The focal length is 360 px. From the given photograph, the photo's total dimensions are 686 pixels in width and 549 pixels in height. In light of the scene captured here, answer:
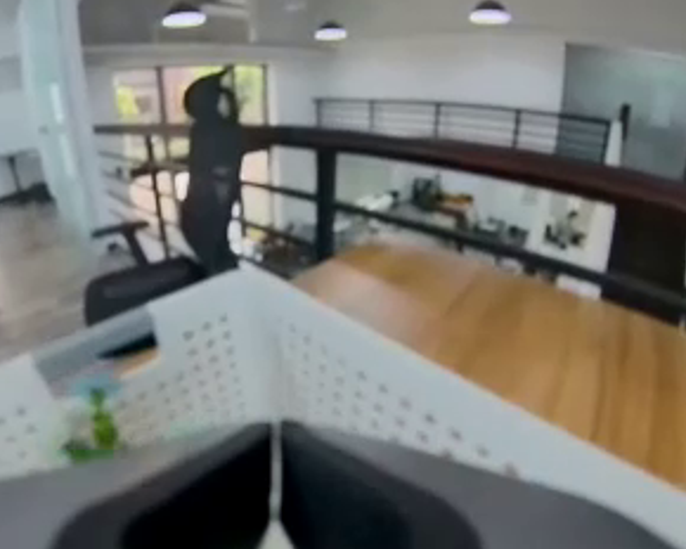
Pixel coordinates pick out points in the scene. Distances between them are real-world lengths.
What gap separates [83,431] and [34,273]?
2.90 metres

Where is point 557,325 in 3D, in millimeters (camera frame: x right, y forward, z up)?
(357, 566, -86)

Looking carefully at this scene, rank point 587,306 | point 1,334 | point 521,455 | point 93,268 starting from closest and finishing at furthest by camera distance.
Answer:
point 521,455 < point 587,306 < point 1,334 < point 93,268

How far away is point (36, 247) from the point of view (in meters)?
2.49

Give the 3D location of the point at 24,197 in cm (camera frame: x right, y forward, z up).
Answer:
(-443.8, 370.7, 105.2)

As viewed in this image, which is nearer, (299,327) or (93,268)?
(299,327)

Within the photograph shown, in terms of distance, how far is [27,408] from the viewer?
15.4cm

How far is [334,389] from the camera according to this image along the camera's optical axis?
243mm

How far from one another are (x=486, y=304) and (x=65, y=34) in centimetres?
277.2

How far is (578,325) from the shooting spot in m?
0.57

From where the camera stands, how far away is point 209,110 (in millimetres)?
983

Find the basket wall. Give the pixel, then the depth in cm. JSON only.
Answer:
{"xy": [218, 341], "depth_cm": 26.1}

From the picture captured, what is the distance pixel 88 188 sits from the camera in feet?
6.86

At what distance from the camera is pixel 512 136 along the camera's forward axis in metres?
6.00

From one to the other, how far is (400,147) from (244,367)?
2.464ft

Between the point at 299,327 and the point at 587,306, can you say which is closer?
the point at 299,327

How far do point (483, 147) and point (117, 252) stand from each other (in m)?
2.70

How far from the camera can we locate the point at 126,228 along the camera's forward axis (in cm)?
124.3
